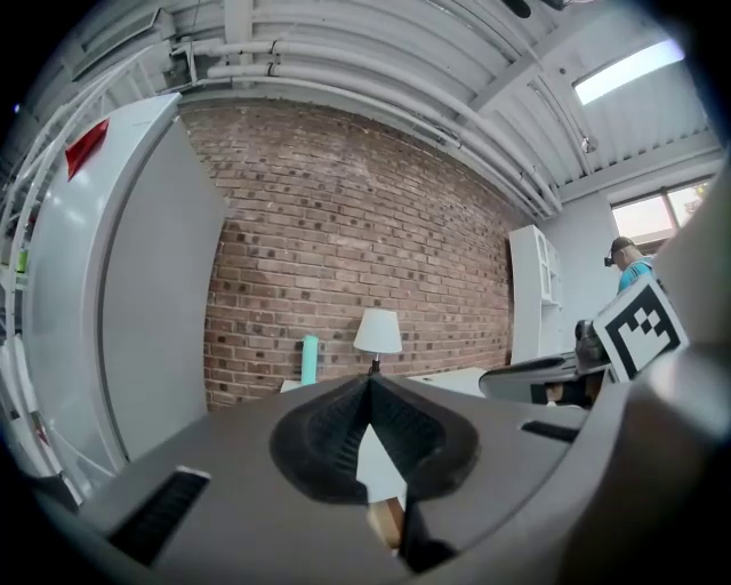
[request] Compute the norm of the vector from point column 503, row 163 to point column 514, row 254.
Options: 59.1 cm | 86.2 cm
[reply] 86.2 cm
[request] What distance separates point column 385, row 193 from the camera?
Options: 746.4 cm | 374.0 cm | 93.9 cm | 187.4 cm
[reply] 93.9 cm
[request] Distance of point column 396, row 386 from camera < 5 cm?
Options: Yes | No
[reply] No
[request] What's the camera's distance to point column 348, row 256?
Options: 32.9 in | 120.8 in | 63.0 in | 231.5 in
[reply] 32.9 in
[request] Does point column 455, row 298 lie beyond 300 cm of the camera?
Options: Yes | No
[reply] No
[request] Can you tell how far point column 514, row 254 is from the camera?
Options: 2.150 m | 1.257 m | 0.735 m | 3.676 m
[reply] 1.257 m
